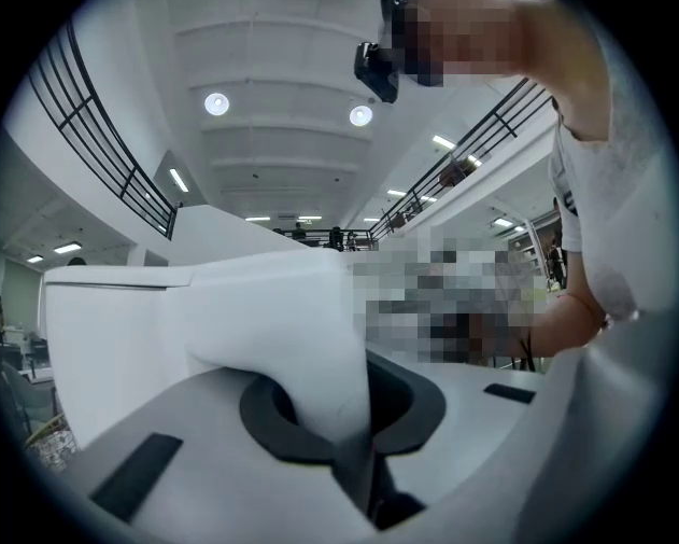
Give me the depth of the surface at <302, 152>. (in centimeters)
398.8 centimeters
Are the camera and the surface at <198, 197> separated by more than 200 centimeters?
yes
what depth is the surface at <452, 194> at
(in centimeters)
257.8 centimeters
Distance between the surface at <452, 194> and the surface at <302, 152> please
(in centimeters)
404.5 centimeters
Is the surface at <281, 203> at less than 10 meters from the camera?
yes
